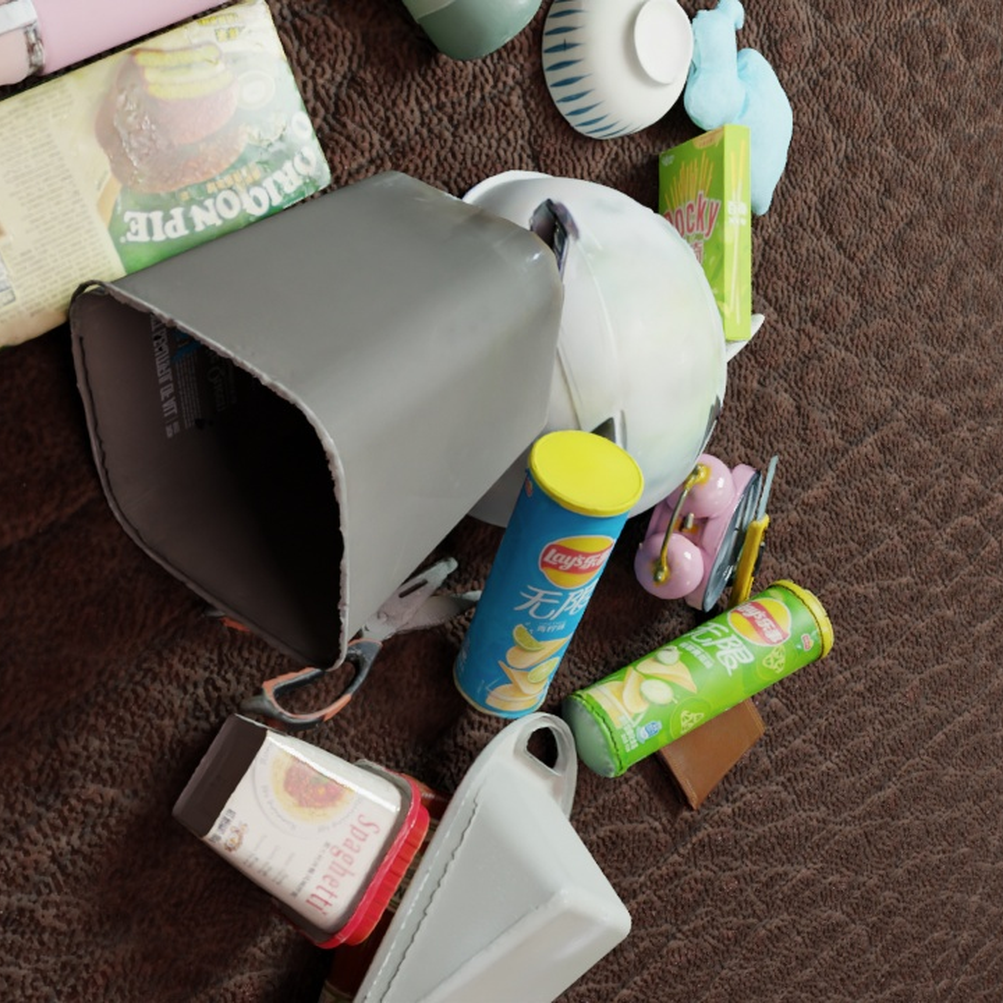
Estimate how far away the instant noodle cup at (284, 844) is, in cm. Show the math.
Opposite edges: (195, 769), (397, 888)
True size parallel to the image plane ≈ 14.9 cm
Size in pixels = √((397 - 195)² + (888 - 769)²) = 234 px
Focal length ≈ 1280 px
Depth = focal length × true size / size in pixels = 1280 × 14.9 / 234 = 81.5 cm
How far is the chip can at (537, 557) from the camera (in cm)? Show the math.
Opposite edges: (601, 437), (474, 707)
True size parallel to the image plane ≈ 19.7 cm
Size in pixels = √((601 - 474)² + (707 - 437)²) = 298 px
Depth = focal length × true size / size in pixels = 1280 × 19.7 / 298 = 84.6 cm
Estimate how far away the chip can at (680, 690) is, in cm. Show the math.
Opposite edges: (576, 746), (825, 610)
True size parallel to the image plane ≈ 22.3 cm
Size in pixels = √((825 - 576)² + (746 - 610)²) = 284 px
Depth = focal length × true size / size in pixels = 1280 × 22.3 / 284 = 100.5 cm
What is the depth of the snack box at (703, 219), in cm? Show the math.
Opposite edges: (721, 126), (729, 343)
True size parallel to the image plane ≈ 16.3 cm
Size in pixels = √((729 - 721)² + (343 - 126)²) = 217 px
Depth = focal length × true size / size in pixels = 1280 × 16.3 / 217 = 96.1 cm
